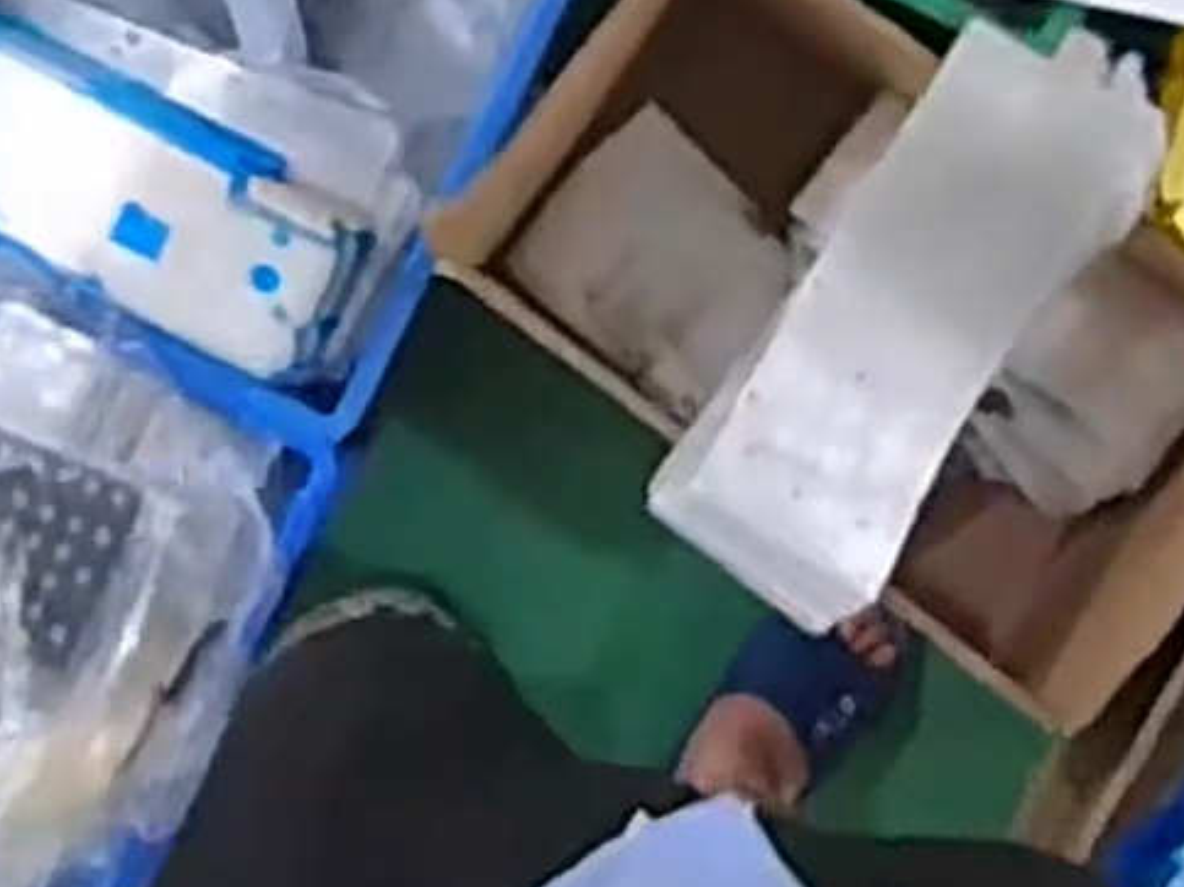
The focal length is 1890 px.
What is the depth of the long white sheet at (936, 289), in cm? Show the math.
Edge pixels: (1103, 43), (734, 579)
True span ~ 38.1 cm
Apparent span = sqrt((1103 - 734)**2 + (579 - 43)**2) = 651 px
Distance from the camera = focal length * true span / apparent span = 1890 * 38.1 / 651 = 110.6 cm
